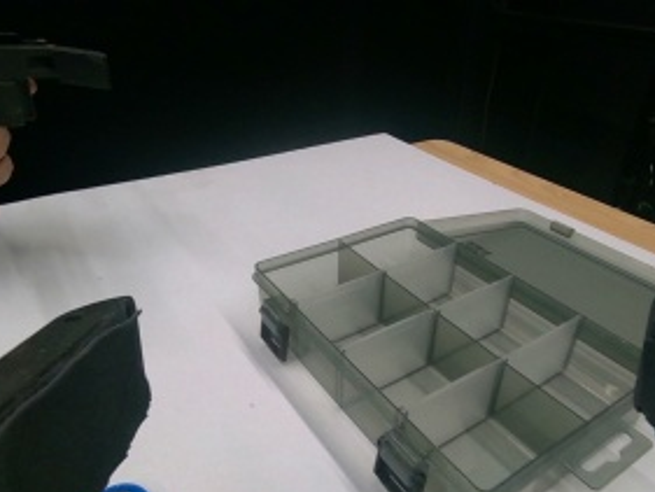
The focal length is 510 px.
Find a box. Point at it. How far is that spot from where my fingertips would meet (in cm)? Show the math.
Where the fingertips would meet: pixel (384, 309), depth: about 11.2 cm
Box: pixel (499, 362), depth: about 24.5 cm
Forward = object depth - fingertip depth = 24.5 - 11.2 = 13.3 cm
Right of the fingertips: about 6.7 cm
Down from the fingertips: about 3.4 cm
Distance = sqrt(forward^2 + right^2 + down^2) = sqrt(13.3^2 + 6.7^2 + 3.4^2) = 15.3 cm
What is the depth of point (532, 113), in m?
1.621
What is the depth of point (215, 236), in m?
0.440
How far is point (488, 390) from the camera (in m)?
0.253
